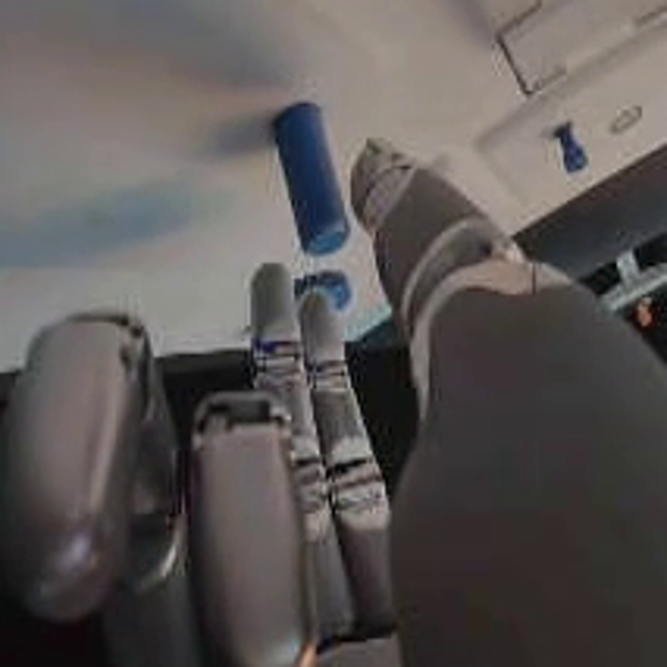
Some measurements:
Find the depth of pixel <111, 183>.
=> 0.141 meters
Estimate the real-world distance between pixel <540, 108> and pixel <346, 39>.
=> 0.107 meters
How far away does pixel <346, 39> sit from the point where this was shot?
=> 0.127 meters
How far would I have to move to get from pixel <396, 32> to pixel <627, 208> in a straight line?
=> 0.387 meters
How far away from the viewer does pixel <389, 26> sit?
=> 0.126 meters
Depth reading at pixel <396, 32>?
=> 0.129 meters
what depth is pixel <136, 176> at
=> 0.144 meters
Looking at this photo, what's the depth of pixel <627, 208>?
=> 0.376 meters
